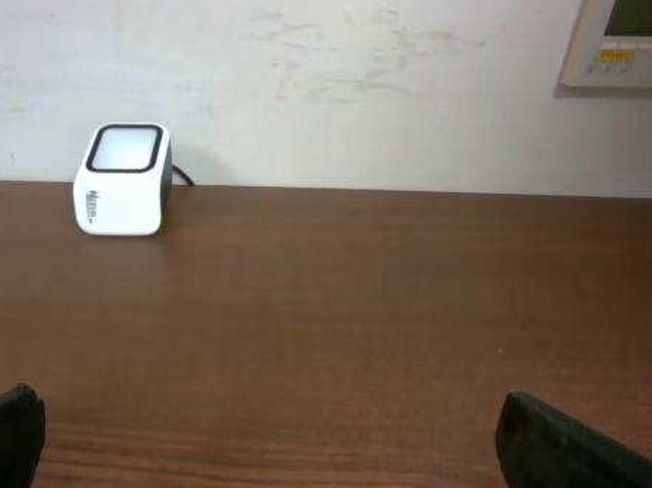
Q: Compared with point 495,220, is point 105,159 farther from the camera?
A: no
Q: If I'm looking through this camera, how far away is point 48,396?
A: ~11.6 in
Q: Measure the straight-line distance from point 48,396 to point 15,337.
A: ~3.1 in
Q: How distant is point 105,159 from point 102,222?
A: ~2.7 in
Q: Range to point 102,222?
A: ~18.6 in
Q: How much farther away does point 352,124 sit than point 146,8?
A: ~3.6 in
Q: Find the depth of point 15,337.
A: ~13.4 in
